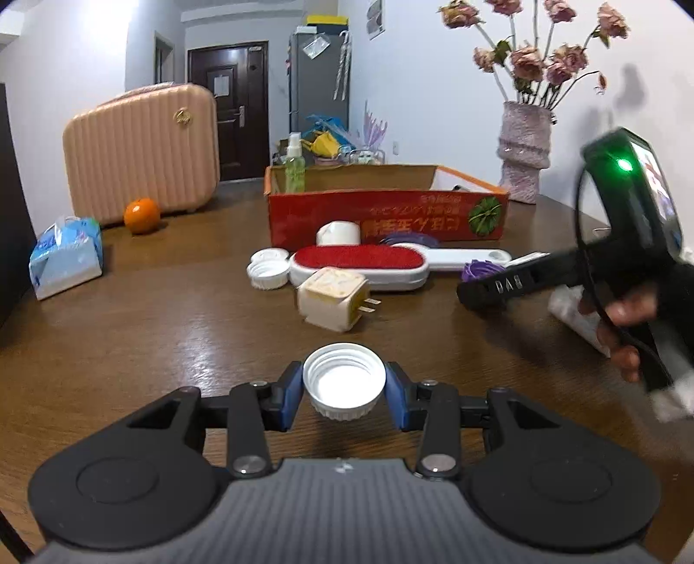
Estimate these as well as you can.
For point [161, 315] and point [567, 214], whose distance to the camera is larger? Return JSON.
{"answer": "point [567, 214]"}
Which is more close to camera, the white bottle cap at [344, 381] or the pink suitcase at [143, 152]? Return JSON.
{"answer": "white bottle cap"}
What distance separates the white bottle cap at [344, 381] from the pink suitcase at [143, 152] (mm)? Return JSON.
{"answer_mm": 543}
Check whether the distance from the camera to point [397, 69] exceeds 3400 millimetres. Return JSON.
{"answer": false}
